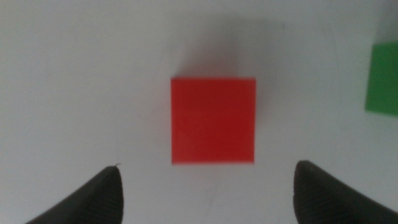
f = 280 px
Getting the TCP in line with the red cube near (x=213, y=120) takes 4 millimeters right and 6 millimeters up.
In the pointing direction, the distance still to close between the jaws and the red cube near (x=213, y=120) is 49 millimeters.
